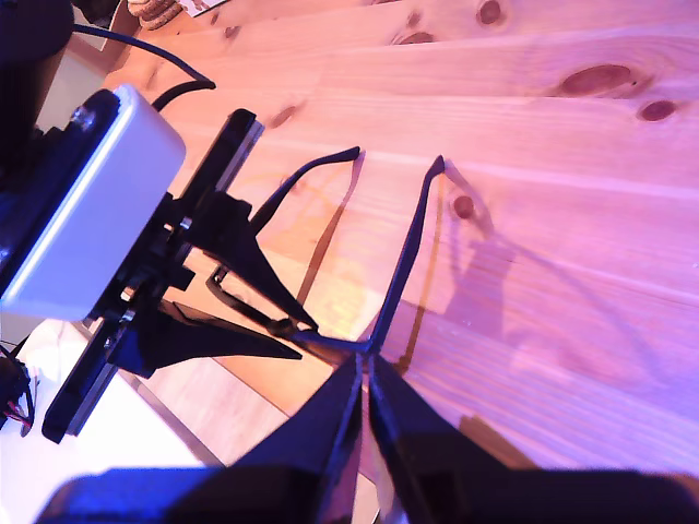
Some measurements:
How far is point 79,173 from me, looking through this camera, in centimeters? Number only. 13.5
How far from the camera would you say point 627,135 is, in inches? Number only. 9.5
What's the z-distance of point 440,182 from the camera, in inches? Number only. 11.7
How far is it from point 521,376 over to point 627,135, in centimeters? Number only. 12.8
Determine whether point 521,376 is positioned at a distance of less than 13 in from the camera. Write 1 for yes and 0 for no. 1
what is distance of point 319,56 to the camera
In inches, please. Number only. 17.6
